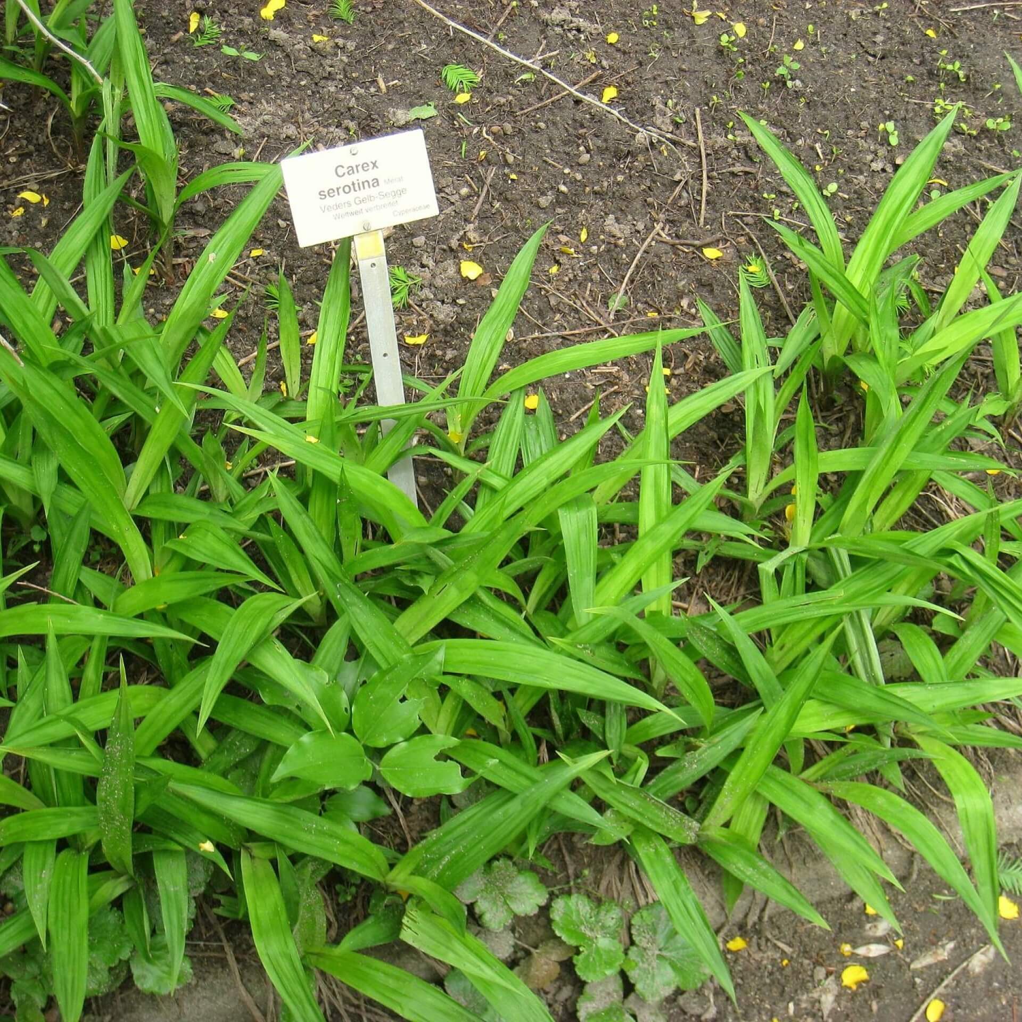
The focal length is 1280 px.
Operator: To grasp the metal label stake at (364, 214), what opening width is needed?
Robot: 3.7 inches
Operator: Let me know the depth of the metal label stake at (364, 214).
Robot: 33.1 inches
